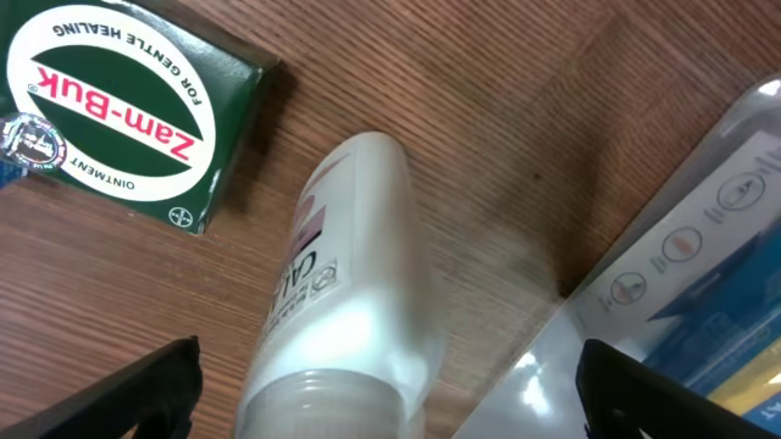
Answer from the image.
Should the gripper translate right or left in the image frame to decrease separation from the green Zam-Buk box at pixel (128,98)? -> left
The white spray bottle doesn't move. Which direction in the frame, up or down, does the green Zam-Buk box at pixel (128,98) have to travel to reach it? -> down
I need the green Zam-Buk box at pixel (128,98) at the white spray bottle. Do I move it left or right in the picture? -> right
Okay, so there's the white spray bottle. Is the green Zam-Buk box at pixel (128,98) farther from the camera than that, or closer? -> farther
